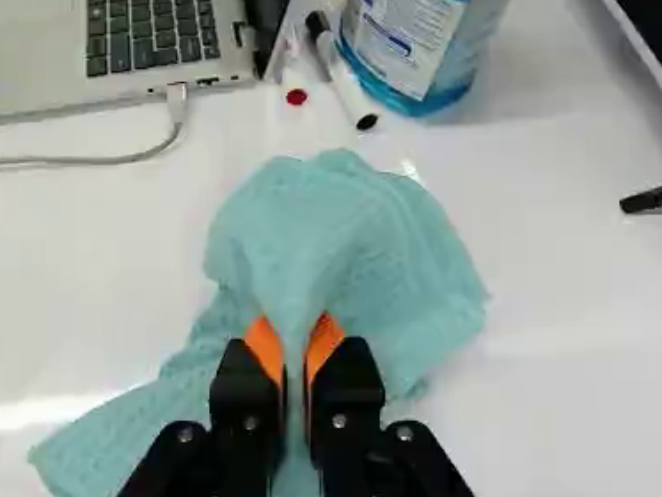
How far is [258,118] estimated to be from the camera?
31.5 centimetres

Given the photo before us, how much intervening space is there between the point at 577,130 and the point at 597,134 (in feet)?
0.05

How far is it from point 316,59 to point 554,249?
226 mm

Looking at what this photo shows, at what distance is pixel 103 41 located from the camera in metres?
0.32

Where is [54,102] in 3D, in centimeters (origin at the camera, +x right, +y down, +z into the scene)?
(-20.5, -10.9, 29.4)

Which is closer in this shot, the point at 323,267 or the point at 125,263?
the point at 323,267

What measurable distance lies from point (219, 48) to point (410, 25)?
150mm

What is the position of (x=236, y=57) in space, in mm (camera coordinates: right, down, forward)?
(-73, -147, 322)

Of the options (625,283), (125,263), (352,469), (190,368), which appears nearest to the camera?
(352,469)

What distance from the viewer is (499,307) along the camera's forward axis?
0.877 feet

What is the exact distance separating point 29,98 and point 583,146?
1.342 feet

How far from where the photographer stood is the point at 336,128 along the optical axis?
0.32 metres

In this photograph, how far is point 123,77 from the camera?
0.31 metres

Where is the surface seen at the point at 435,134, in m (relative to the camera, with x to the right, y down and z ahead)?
(0.076, -0.084, 0.321)

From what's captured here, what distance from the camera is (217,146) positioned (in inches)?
11.84

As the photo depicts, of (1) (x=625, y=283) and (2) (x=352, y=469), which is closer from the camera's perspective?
(2) (x=352, y=469)

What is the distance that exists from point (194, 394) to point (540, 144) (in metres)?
0.29

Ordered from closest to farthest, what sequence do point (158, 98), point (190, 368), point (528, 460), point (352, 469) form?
point (352, 469)
point (190, 368)
point (528, 460)
point (158, 98)

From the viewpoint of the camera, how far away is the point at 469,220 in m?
0.29

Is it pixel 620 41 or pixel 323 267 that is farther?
pixel 620 41

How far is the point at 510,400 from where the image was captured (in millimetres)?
244

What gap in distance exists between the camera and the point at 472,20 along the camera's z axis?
0.830ft

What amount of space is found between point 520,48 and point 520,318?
0.23 m
